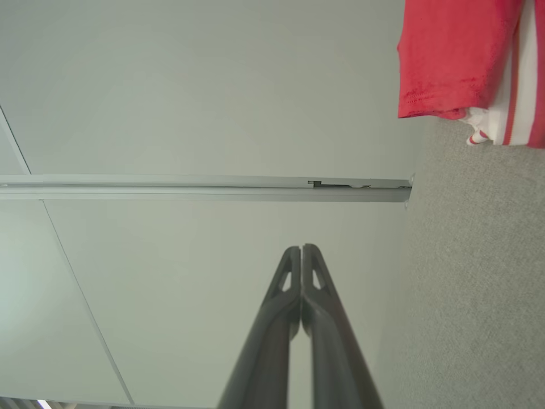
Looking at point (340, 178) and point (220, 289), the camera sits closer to point (340, 178).
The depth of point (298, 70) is 601 mm.
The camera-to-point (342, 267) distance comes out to 782 mm.
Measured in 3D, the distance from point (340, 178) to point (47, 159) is 721 mm.
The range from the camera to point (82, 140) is 709 mm.
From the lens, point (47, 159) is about 737 mm away.
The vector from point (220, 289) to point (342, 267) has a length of 372 mm.
